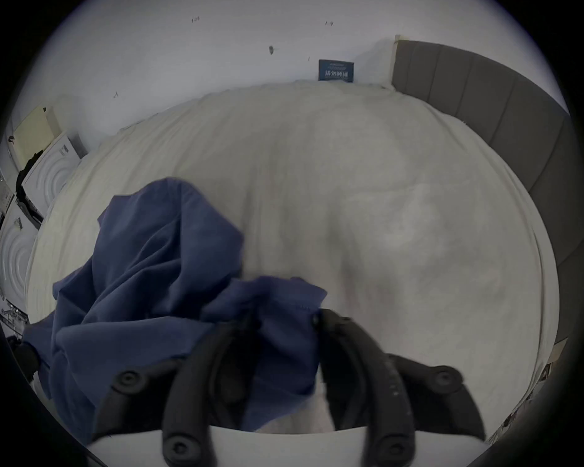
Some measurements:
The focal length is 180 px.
Estimate depth: the spot at pixel 243,237. Measure in centimeters. Just the number.
Answer: 15
How far is the spot at pixel 277,104 from me, looking through this camera (centimeters)? Just the number.
Answer: 34
how much farther is the spot at pixel 170,146 compared to the spot at pixel 272,212
Measure in centimeters. Just the number.
Answer: 10
I'd like to know which is nearer the camera: the spot at pixel 377,263 or the spot at pixel 292,119.
Answer: spot at pixel 377,263
distance camera the spot at pixel 343,104
Measure in centimeters. Just the number.
Answer: 32
